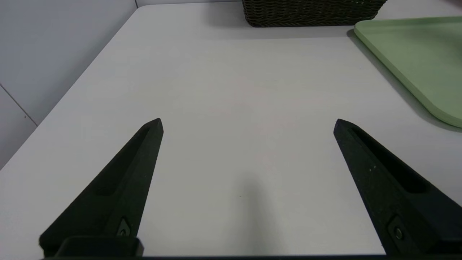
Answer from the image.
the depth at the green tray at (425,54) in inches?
Close to 13.4 inches.
